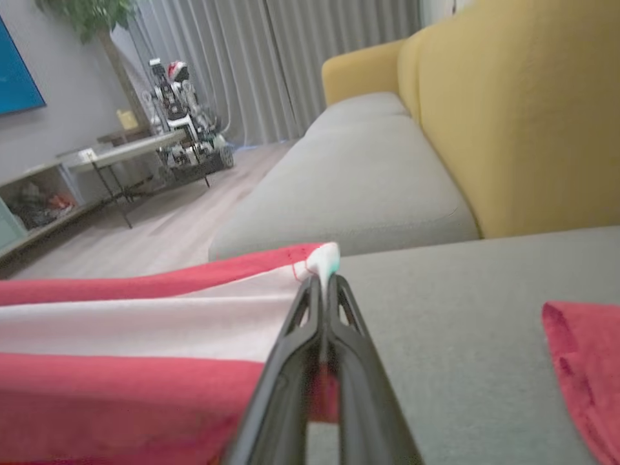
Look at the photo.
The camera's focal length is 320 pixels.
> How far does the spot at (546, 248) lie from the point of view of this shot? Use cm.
35.8 centimeters
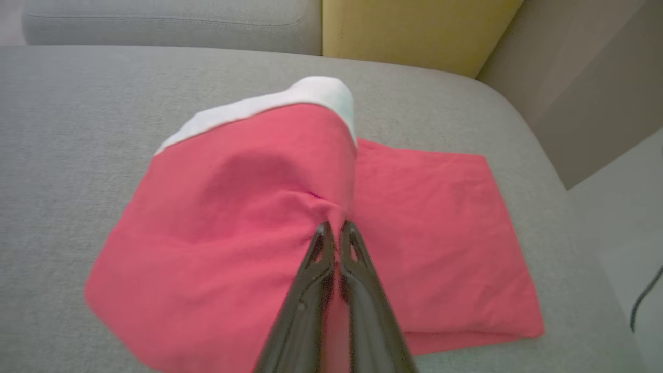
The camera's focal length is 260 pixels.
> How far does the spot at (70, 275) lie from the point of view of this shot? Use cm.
17.8 centimeters
